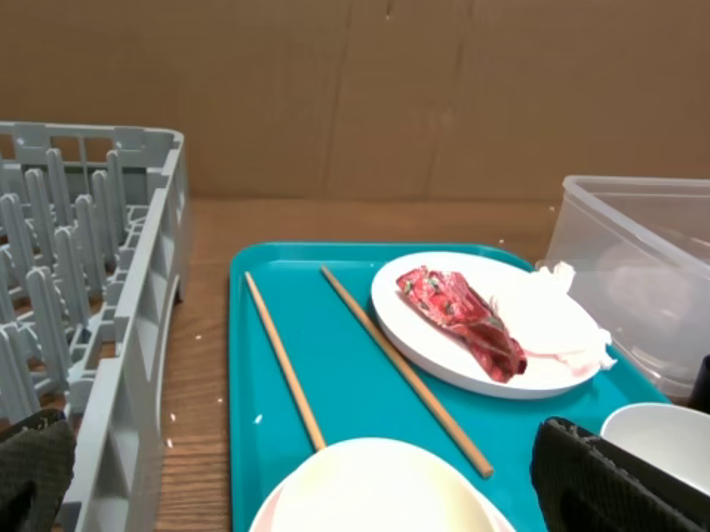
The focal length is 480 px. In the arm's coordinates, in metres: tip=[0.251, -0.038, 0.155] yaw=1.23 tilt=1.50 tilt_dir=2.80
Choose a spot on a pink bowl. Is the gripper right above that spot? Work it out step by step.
Pink bowl: at (378, 488)
Going straight down, the gripper lands: below the picture
Gap right in the picture ≈ 0.047 m
Gap up in the picture ≈ 0.079 m
Picture right, in the arm's axes = (cos(yaw), sin(yaw)) = (cos(1.23), sin(1.23)) = (0.334, 0.942)
Picture up, in the arm's axes = (-sin(yaw), cos(yaw)) = (-0.942, 0.334)
Move = gap right * picture right + gap up * picture up = 0.047 * (0.334, 0.942) + 0.079 * (-0.942, 0.334) = (-0.059, 0.071) m
New position = tip + move = (0.251, -0.038) + (-0.059, 0.071) = (0.192, 0.033) m
Distance to move = sqrt((-0.059)^2 + 0.071^2) = 0.092 m
Lined up (within 0.02 m)? 0.092 >= 0.02, so no
